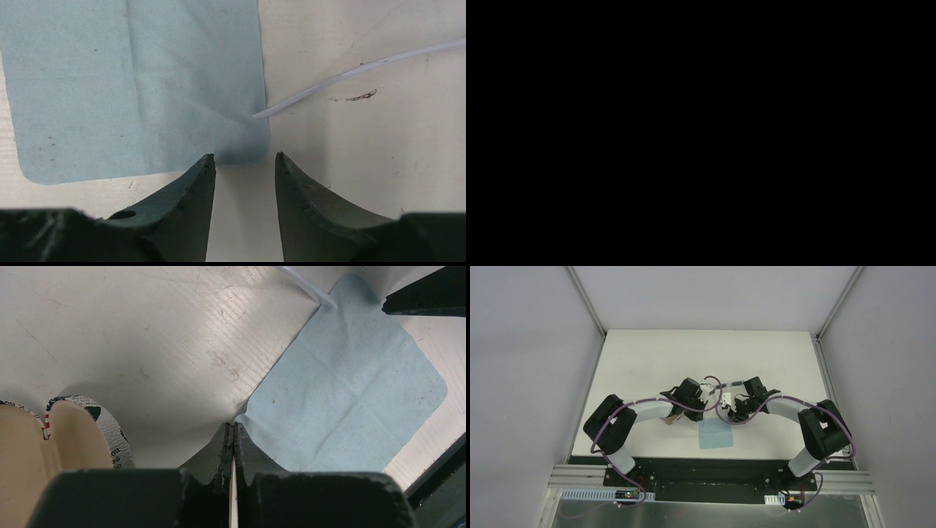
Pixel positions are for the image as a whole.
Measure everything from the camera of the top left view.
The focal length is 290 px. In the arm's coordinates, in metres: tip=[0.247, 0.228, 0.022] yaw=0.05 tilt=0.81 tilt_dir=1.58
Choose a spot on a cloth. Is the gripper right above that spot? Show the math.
Cloth: pixel (130, 65)
Spot straight below the gripper: (243, 159)
Gap right in the picture: about -0.060 m
Gap up in the picture: about 0.051 m
Picture right, in the arm's axes = (cos(yaw), sin(yaw)) = (cos(0.05), sin(0.05)) = (0.999, 0.050)
Picture up, in the arm's axes = (-sin(yaw), cos(yaw)) = (-0.050, 0.999)
Move = gap right * picture right + gap up * picture up = -0.060 * (0.999, 0.050) + 0.051 * (-0.050, 0.999) = (-0.062, 0.048) m
Goal = tip + move = (0.247, 0.228) + (-0.062, 0.048) = (0.185, 0.276) m
Distance to move = sqrt((-0.062)^2 + 0.048^2) = 0.078 m
Lined up (within 0.02 m)? 0.078 >= 0.02, so no
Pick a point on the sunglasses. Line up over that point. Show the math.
Sunglasses: pixel (390, 60)
Spot straight below the gripper: (243, 159)
Gap right in the picture: about 0.080 m
Gap up in the picture: about 0.053 m
Picture right, in the arm's axes = (cos(yaw), sin(yaw)) = (cos(0.05), sin(0.05)) = (0.999, 0.050)
Picture up, in the arm's axes = (-sin(yaw), cos(yaw)) = (-0.050, 0.999)
Move = gap right * picture right + gap up * picture up = 0.080 * (0.999, 0.050) + 0.053 * (-0.050, 0.999) = (0.077, 0.057) m
Goal = tip + move = (0.247, 0.228) + (0.077, 0.057) = (0.324, 0.285) m
Distance to move = sqrt(0.077^2 + 0.057^2) = 0.096 m
Lined up before the move (within 0.02 m)? 0.096 >= 0.02, so no
